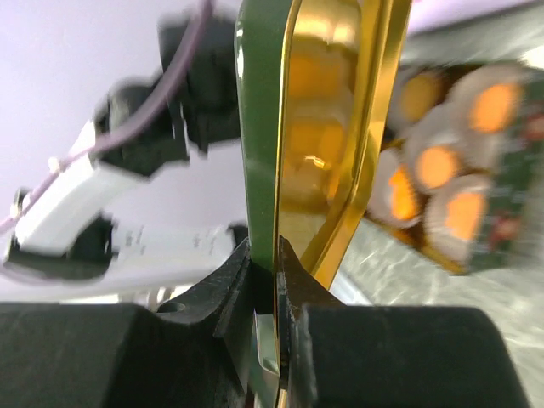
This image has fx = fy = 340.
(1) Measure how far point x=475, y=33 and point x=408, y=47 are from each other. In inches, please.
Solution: It comes to 3.3 in.
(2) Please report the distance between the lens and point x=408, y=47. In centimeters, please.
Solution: 38.0 cm from the camera.
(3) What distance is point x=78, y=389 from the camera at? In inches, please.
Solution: I'd say 1.1 in.
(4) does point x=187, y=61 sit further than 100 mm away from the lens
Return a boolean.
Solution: true
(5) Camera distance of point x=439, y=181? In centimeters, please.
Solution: That's 32.6 cm.
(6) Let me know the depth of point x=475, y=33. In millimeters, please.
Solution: 305 mm or so.
